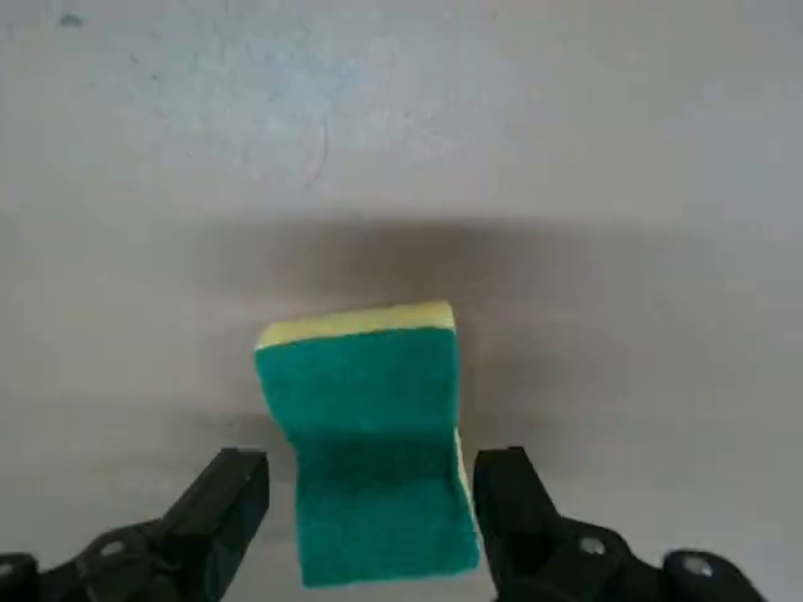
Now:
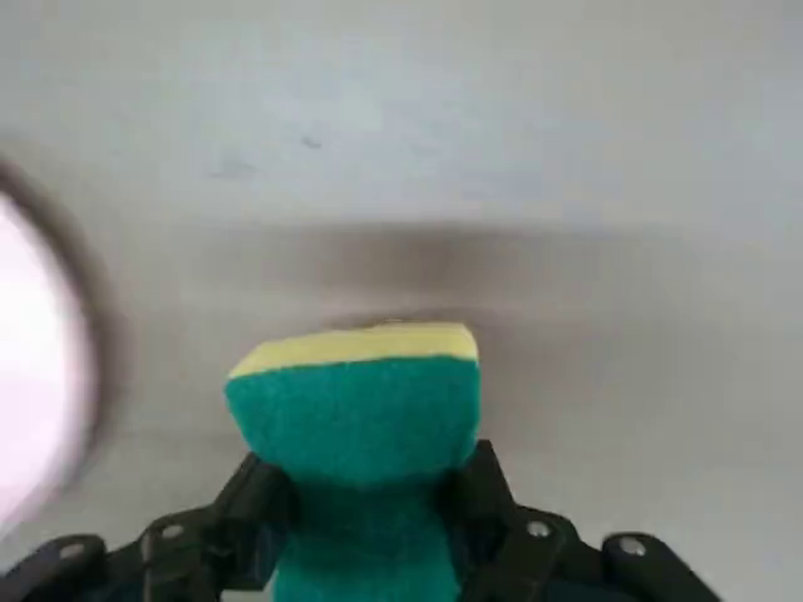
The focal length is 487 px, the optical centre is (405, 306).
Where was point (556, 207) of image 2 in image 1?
[383, 104]
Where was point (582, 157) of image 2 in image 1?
[412, 40]
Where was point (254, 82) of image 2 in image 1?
out of view
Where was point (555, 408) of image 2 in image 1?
hidden
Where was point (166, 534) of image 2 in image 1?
on the gripper
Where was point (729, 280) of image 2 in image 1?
[600, 200]
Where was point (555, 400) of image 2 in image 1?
hidden
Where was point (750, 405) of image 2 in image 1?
[631, 355]
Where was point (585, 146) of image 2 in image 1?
[414, 25]
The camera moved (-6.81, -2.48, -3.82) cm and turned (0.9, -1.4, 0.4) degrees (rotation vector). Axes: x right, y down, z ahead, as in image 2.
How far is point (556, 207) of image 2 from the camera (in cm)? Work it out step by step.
Match in image 1: (383, 104)
Lens distortion: small
Without the rotation = (383, 104) rotated by (-0.9, 1.4, -0.4) degrees = (394, 113)
Parallax in x = 394 - 556 = -162 px
Pixels from centre = 394 - 405 = -11 px
Depth = (focal length * move right - pixels from centre * move ahead) / parallax = (487 * (-6.81) - (-11) * (-3.82)) / (-162) = (-3316.47 - 42.02) / (-162) = -3358.49 / (-162) = 20.7 cm
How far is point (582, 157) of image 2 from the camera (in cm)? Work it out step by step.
Match in image 1: (412, 40)
Lens distortion: small
Without the rotation = (412, 40) rotated by (-0.9, 1.4, -0.4) degrees = (422, 50)
Parallax in x = 422 - 582 = -160 px
Pixels from centre = 422 - 405 = 17 px
Depth = (focal length * move right - pixels from centre * move ahead) / parallax = (487 * (-6.81) - 17 * (-3.82)) / (-160) = (-3316.47 - (-64.94)) / (-160) = -3251.53 / (-160) = 20.3 cm
